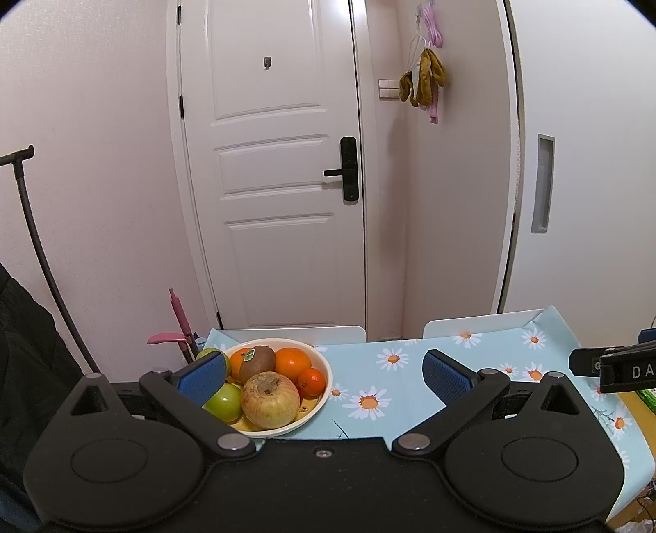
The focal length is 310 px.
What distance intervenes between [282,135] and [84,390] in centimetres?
128.2

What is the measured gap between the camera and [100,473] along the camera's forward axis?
0.131 feet

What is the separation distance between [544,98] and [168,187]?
132.9 centimetres

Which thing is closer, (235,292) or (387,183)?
(387,183)

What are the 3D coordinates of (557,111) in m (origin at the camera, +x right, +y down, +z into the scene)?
(0.457, -0.338, 0.395)

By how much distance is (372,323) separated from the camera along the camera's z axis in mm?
1562

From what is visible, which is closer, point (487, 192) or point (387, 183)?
point (487, 192)

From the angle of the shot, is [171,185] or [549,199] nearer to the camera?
[549,199]

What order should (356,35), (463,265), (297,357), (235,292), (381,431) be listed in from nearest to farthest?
(381,431) → (297,357) → (463,265) → (356,35) → (235,292)

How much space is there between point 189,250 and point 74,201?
2.483 ft

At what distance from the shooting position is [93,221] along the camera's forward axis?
702mm

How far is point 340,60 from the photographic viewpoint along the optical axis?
3.335 feet

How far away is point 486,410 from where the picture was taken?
0.073m

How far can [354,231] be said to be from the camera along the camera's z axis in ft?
4.403

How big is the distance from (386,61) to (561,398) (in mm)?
1355

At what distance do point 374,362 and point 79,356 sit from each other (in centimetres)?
76.0

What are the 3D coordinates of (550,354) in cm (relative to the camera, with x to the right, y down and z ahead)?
(41.4, 12.8, 44.0)

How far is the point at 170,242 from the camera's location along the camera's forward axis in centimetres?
118.6

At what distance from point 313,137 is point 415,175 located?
44.6cm

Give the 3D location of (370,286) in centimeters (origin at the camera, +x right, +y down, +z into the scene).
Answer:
(22.1, 1.1, 146.3)

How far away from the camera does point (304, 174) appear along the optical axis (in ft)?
4.061

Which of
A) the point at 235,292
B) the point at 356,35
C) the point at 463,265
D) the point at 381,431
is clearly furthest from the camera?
the point at 235,292

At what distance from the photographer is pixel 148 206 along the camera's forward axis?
1006mm
